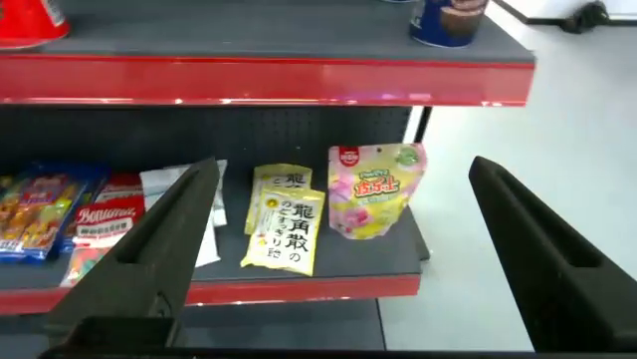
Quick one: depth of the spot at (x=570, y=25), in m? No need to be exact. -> The depth is 2.81 m.
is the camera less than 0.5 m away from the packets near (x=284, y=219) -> No.
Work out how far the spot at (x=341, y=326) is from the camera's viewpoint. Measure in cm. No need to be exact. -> The depth is 96 cm.
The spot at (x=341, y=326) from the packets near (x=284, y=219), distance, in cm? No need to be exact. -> Approximately 48 cm.
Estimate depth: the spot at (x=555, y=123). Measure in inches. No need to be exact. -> It's about 74 in away.
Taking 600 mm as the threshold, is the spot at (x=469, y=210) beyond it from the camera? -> Yes.
